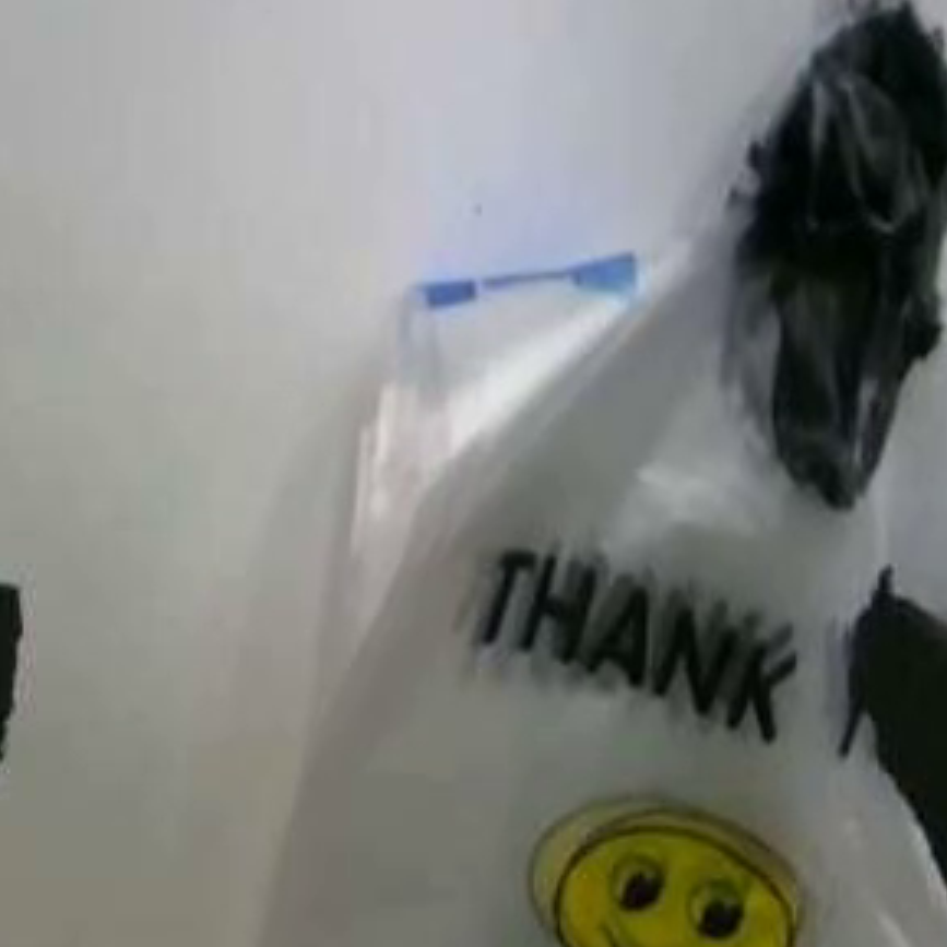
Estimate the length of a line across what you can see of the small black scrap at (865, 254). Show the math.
Physical size ~ 7.2 cm
Edge pixels: (746, 230), (935, 268)
Apparent size = sqrt((935 - 746)**2 + (268 - 230)**2) = 193 px
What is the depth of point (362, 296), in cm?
38.8
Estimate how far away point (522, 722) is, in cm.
40.9
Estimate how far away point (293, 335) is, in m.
0.39
